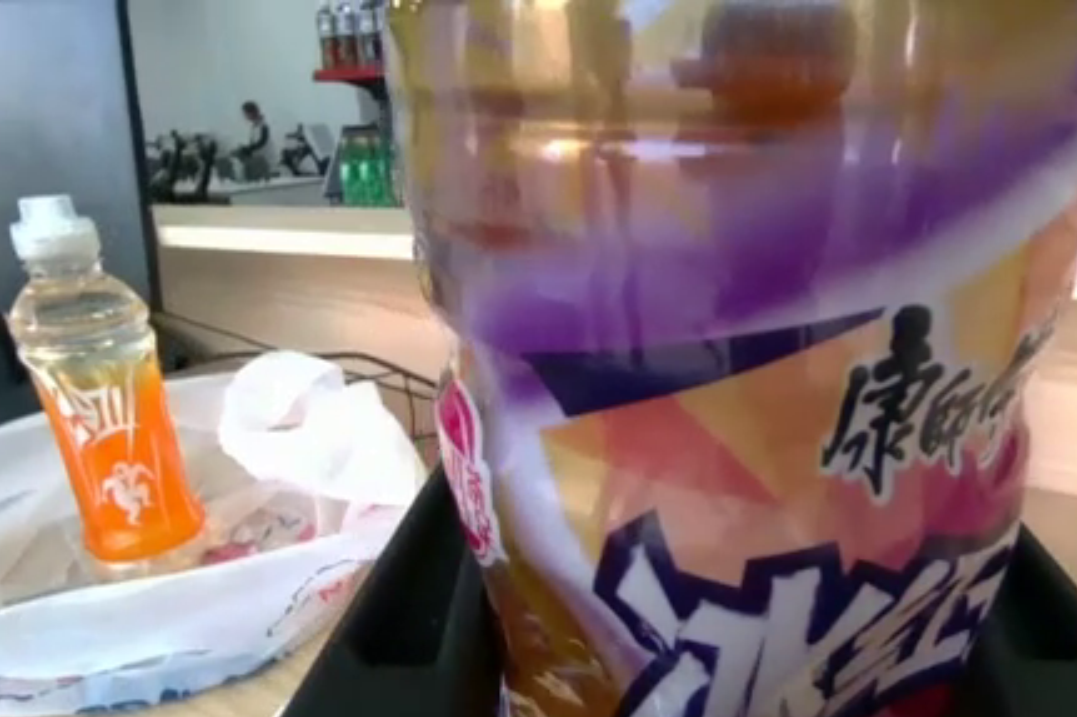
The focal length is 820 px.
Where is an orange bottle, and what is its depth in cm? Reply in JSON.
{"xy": [76, 321], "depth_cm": 44.8}
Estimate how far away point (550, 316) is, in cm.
6.2
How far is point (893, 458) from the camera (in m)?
0.066
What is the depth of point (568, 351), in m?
0.063
